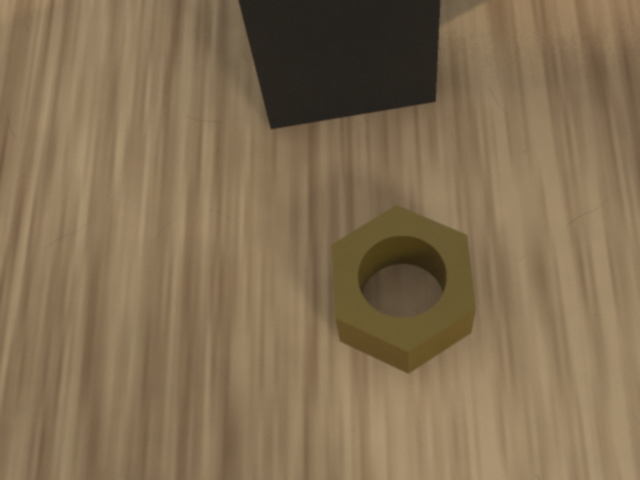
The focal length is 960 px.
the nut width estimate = 1.5 inches.
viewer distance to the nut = 11.0 inches.
